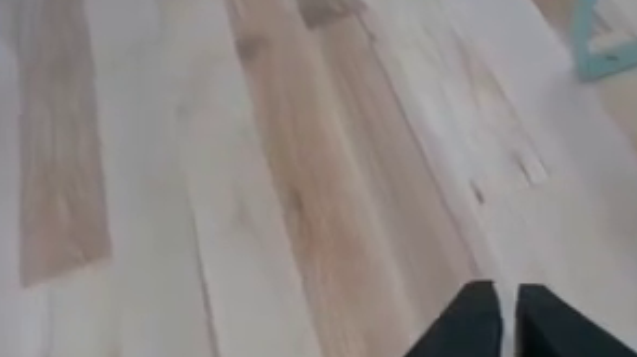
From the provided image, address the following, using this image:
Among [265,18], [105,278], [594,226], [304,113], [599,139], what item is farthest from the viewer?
[265,18]

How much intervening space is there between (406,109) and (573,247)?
0.119 m

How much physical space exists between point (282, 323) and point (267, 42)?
0.602 ft

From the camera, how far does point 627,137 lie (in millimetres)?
328

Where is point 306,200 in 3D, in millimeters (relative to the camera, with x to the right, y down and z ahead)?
(-5, 11, 355)

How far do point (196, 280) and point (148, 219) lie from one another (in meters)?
0.048

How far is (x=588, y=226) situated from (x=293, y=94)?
178mm

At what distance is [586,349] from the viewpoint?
0.250 ft

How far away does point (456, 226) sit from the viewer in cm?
32.4

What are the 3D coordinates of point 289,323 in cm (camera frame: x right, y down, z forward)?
(-1.2, 6.4, 31.7)

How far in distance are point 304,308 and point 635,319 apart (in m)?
0.144

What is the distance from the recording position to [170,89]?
0.425 metres

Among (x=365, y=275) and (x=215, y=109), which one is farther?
(x=215, y=109)

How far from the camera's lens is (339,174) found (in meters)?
0.359

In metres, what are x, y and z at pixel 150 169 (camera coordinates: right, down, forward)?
(-0.086, -0.004, 0.392)

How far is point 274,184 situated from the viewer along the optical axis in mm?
365

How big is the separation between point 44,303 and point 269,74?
165 mm

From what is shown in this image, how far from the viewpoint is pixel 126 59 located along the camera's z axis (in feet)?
1.476

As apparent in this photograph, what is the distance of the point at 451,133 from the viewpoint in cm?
35.7

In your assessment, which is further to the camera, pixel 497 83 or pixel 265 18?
pixel 265 18

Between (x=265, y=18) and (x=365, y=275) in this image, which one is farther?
(x=265, y=18)

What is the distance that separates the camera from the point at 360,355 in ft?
0.982

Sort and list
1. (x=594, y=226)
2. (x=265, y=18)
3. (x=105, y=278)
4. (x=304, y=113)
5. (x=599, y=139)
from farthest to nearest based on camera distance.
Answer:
(x=265, y=18) → (x=304, y=113) → (x=105, y=278) → (x=599, y=139) → (x=594, y=226)
